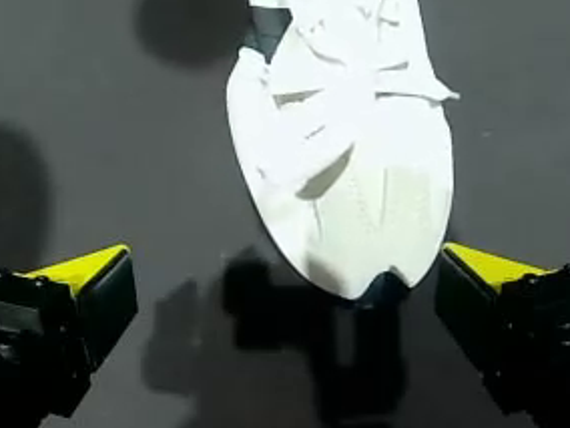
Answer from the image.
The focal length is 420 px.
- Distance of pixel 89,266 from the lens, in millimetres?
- 101 mm.
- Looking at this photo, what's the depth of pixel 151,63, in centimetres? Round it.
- Somewhere near 25 cm.
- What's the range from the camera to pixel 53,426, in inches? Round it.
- The camera is 9 in from pixel 53,426.
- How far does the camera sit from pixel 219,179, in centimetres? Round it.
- Around 24 cm.
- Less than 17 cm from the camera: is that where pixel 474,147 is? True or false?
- False.
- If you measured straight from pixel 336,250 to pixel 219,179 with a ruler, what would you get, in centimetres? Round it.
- That's roughly 9 cm.
